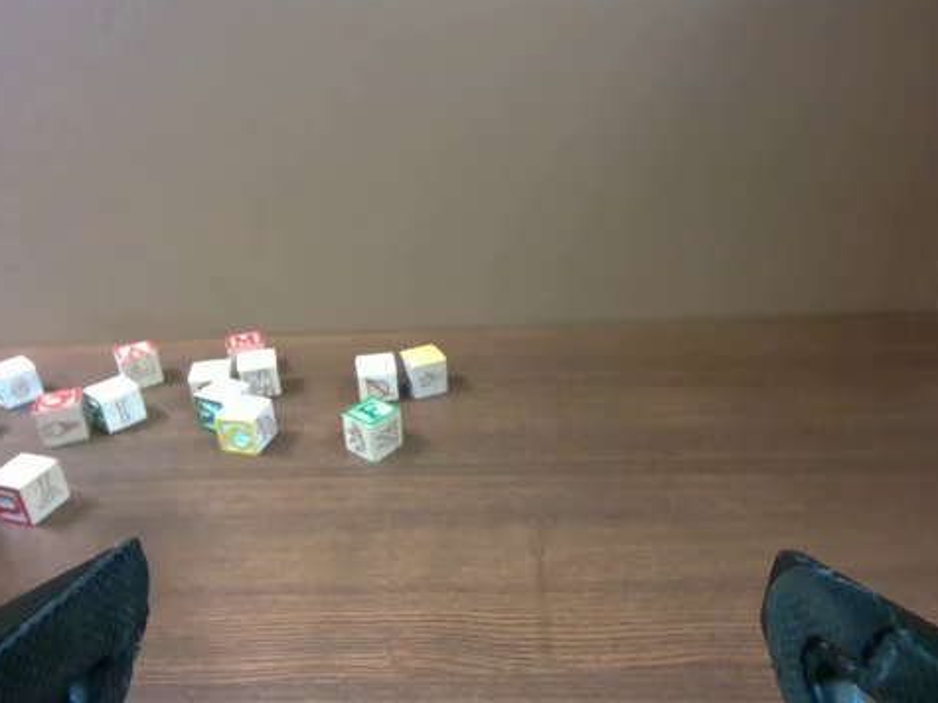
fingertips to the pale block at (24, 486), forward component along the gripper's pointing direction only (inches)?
About 9.3 in.
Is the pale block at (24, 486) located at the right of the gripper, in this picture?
no
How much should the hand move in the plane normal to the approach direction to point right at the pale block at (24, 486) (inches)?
10.2 in to the left / 6.4 in down.
